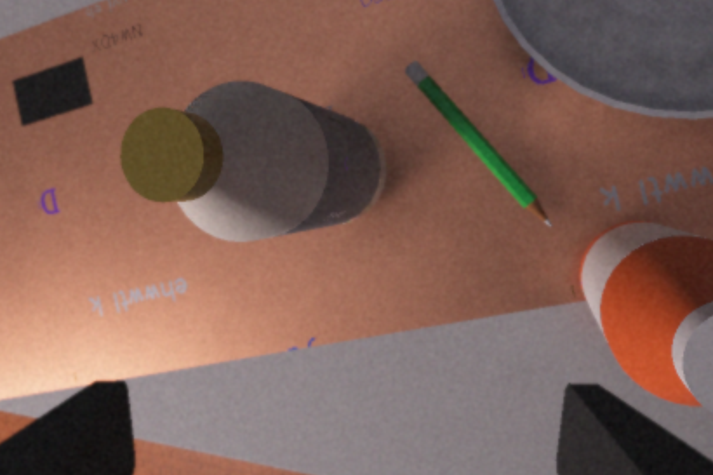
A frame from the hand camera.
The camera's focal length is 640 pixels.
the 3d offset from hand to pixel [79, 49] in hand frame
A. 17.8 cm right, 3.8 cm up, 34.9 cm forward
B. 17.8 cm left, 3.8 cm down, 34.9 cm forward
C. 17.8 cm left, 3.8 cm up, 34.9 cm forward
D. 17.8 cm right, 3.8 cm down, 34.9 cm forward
C

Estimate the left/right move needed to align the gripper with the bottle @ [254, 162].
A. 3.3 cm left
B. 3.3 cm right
A

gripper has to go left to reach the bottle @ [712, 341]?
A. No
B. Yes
A

